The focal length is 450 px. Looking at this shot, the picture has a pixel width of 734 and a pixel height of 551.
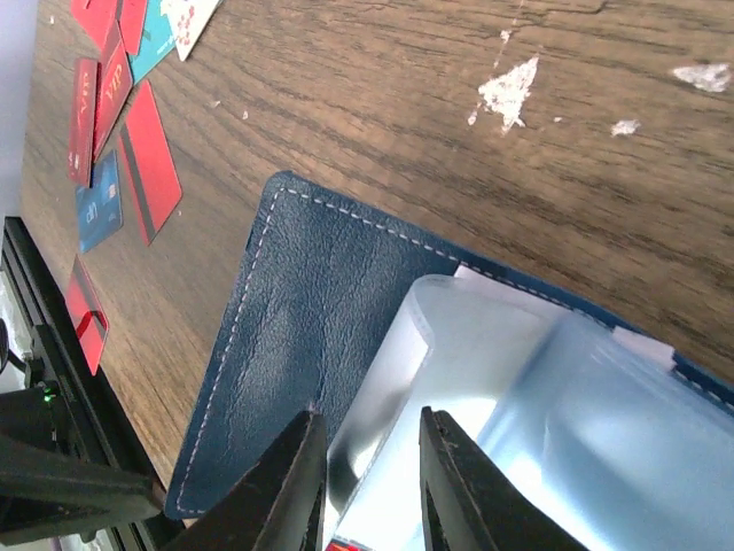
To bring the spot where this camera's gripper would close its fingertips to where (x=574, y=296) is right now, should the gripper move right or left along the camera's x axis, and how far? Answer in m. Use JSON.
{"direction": "right", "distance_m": 0.047}

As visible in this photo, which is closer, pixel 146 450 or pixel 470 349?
pixel 470 349

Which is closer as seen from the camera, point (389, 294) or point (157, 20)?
point (389, 294)

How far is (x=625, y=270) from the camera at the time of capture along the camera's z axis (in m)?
0.101

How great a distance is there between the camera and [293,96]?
176 mm

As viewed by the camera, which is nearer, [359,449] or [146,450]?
[359,449]

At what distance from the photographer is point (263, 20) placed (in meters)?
0.188

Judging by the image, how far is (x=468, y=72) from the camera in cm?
12.5

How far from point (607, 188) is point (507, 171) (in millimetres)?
25

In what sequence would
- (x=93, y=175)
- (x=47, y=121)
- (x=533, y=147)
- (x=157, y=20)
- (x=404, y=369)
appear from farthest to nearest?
(x=47, y=121) → (x=93, y=175) → (x=157, y=20) → (x=533, y=147) → (x=404, y=369)

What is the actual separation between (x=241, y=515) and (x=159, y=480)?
0.878ft

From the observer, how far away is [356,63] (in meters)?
0.154

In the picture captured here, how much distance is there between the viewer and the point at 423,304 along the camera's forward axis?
93 mm

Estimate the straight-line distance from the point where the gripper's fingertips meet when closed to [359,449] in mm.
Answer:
6

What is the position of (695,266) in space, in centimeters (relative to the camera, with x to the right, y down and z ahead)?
(6.9, -0.2, 9.2)

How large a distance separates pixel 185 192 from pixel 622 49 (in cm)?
20.5

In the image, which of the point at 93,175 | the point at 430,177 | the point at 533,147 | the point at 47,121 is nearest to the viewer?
the point at 533,147

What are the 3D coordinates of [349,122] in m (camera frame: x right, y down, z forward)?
(-0.005, -0.053, 0.156)

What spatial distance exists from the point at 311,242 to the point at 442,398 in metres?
0.046

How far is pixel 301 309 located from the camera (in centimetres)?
10.9

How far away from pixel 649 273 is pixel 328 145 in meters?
0.111

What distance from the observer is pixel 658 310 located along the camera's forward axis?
0.096 meters

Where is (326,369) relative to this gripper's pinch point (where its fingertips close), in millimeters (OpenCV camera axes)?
(-11, -11, 19)

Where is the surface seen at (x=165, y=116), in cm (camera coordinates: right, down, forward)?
(-11.2, -8.9, 24.9)

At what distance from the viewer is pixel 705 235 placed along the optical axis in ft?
0.298

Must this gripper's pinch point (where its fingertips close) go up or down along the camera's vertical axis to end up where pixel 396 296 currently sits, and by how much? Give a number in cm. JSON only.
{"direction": "up", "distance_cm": 2.9}

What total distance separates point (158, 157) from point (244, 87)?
88 millimetres
